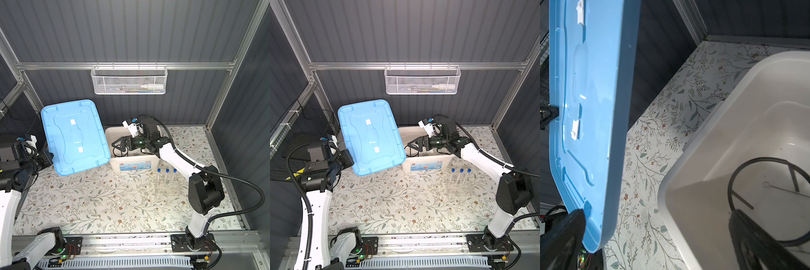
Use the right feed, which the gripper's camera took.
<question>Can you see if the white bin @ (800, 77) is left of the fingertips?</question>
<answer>no</answer>
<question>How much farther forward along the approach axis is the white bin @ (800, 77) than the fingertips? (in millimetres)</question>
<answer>120 mm</answer>
